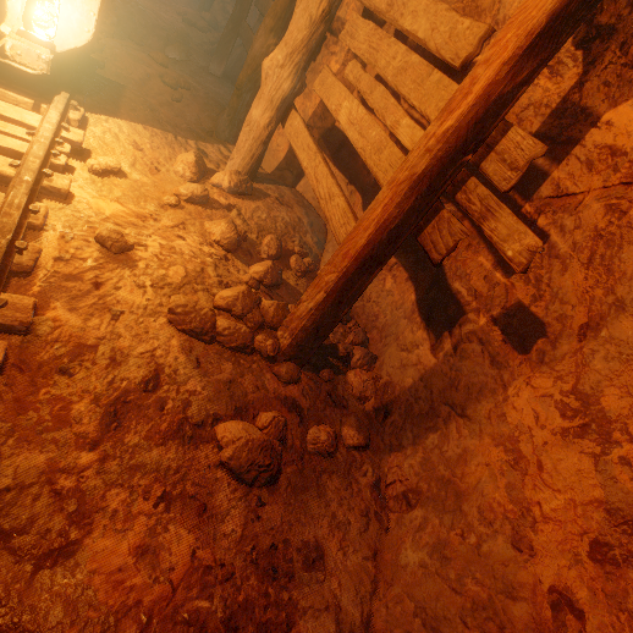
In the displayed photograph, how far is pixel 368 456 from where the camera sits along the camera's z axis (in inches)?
104

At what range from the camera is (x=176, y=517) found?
1.93 metres

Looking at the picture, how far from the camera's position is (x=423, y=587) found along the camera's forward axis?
187cm

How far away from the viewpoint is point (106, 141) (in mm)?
3671

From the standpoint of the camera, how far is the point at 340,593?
6.53 ft

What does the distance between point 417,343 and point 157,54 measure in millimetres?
5582

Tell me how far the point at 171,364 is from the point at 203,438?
0.45m

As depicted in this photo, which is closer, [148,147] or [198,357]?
[198,357]

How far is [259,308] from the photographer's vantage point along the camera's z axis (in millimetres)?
2920

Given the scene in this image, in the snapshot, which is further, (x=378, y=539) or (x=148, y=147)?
(x=148, y=147)

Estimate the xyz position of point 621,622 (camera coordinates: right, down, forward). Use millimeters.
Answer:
(1031, 1027, 1386)

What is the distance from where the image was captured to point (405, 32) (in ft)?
8.67

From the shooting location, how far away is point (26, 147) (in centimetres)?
285

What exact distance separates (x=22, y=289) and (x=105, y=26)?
504 cm

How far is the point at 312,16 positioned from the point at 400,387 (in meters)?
3.38

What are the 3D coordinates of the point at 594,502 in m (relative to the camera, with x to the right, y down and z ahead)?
(1.10, 0.73, 1.59)

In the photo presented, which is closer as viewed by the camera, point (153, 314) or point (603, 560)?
point (603, 560)

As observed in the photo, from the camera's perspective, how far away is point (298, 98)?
15.7 ft

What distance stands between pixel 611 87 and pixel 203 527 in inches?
119

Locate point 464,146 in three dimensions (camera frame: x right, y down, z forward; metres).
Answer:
(0.72, -0.83, 1.82)

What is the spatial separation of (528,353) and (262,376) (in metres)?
1.59

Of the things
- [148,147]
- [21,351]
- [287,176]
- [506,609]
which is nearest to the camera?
[506,609]

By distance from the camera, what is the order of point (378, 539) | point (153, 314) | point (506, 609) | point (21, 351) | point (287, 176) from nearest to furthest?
point (506, 609) < point (21, 351) < point (378, 539) < point (153, 314) < point (287, 176)
